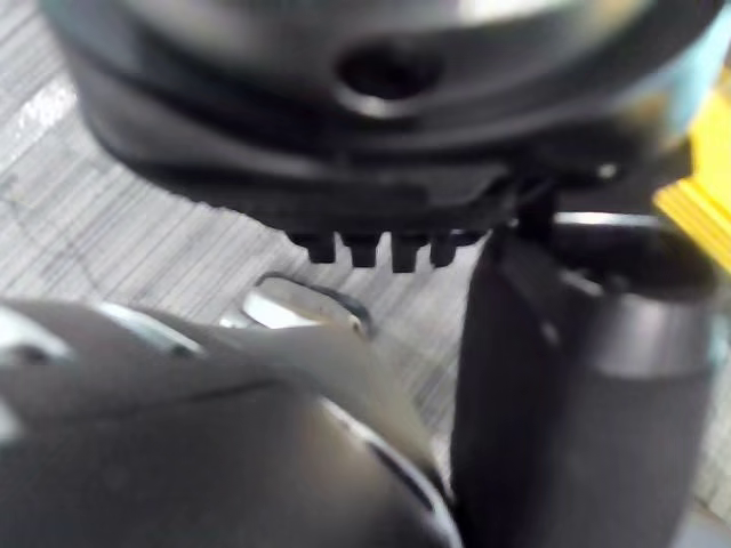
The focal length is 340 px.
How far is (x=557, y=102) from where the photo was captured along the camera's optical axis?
4.1 centimetres

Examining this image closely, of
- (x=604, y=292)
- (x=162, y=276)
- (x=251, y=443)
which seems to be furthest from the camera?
(x=162, y=276)

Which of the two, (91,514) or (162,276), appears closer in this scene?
(91,514)

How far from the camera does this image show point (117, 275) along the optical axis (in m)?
0.570

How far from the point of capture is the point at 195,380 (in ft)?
0.216

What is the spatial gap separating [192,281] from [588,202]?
634 mm

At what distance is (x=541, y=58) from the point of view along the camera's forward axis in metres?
0.039

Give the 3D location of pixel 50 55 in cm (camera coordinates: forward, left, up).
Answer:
(55.2, 55.2, 40.0)

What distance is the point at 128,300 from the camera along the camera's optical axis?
1.881 feet

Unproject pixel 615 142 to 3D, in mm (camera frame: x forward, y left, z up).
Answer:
(45, -31, 20)

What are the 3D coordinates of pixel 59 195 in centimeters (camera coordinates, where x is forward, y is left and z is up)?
(56.0, 53.0, 16.3)

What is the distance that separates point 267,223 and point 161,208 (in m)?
0.622

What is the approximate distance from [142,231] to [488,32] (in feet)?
2.223

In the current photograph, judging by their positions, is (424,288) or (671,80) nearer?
(671,80)

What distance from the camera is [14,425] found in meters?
0.045

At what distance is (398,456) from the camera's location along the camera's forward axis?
0.078 m

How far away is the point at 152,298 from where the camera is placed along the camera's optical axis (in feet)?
1.886

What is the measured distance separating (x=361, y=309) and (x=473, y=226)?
0.544 metres

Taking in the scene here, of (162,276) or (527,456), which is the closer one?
(527,456)

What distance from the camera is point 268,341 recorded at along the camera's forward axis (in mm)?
95

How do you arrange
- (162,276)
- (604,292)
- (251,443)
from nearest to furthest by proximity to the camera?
1. (604,292)
2. (251,443)
3. (162,276)

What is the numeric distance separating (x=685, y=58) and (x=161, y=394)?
0.293 feet

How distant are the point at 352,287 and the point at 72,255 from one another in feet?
1.523
